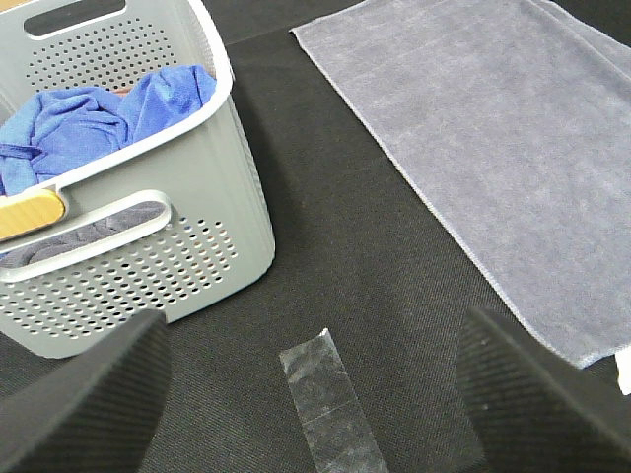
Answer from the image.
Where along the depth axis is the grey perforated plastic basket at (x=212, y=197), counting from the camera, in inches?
13 inches.

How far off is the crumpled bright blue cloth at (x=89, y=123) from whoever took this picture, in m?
0.51 metres.

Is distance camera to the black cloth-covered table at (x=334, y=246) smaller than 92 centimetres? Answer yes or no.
Yes.

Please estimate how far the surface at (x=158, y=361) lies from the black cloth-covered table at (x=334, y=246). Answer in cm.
35 centimetres.

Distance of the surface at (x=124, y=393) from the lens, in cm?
9 centimetres.

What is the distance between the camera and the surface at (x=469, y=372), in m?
0.11 metres.

